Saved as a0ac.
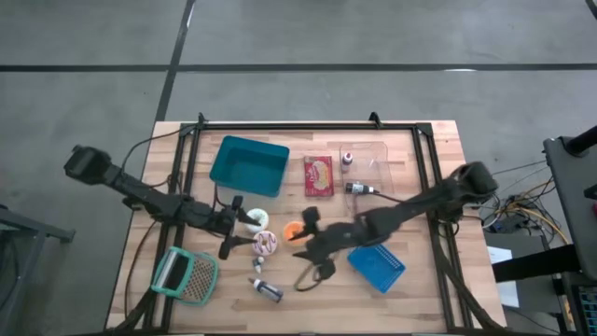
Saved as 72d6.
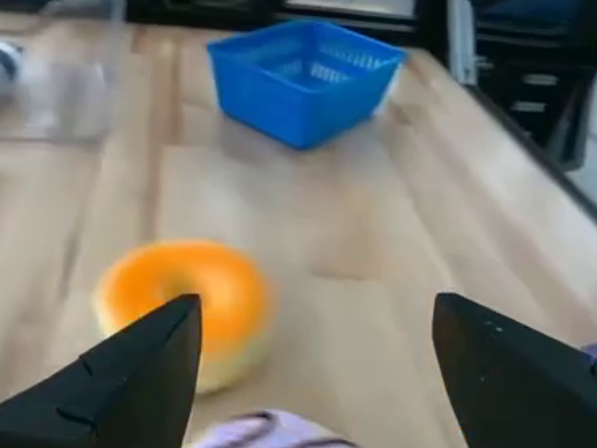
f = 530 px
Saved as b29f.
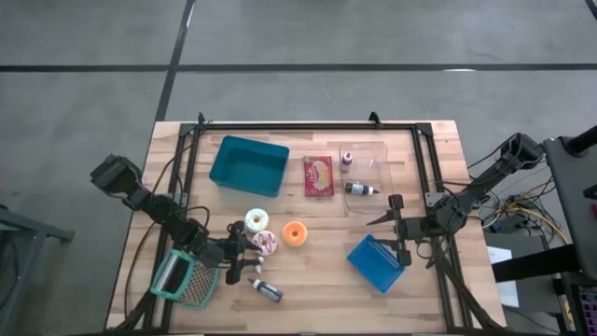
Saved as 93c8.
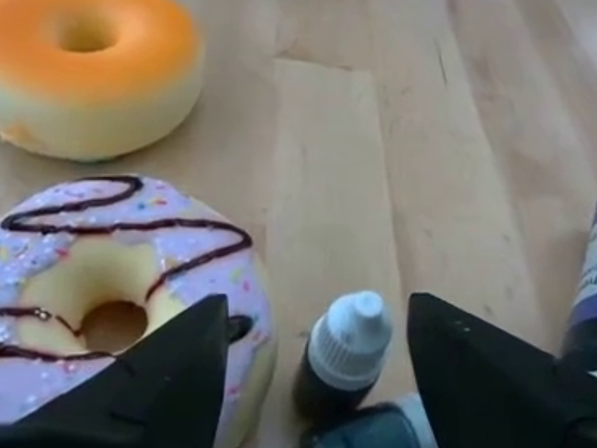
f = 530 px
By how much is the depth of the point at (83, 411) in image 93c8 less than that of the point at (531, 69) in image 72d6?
25.7 inches

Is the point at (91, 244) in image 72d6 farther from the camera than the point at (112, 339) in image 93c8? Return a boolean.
true

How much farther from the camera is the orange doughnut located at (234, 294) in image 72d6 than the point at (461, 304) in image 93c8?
3.0 inches

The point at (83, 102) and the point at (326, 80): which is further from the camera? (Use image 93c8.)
the point at (326, 80)

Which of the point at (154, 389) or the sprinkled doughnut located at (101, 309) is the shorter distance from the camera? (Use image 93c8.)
the point at (154, 389)

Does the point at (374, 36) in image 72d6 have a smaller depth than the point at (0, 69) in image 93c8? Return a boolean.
false

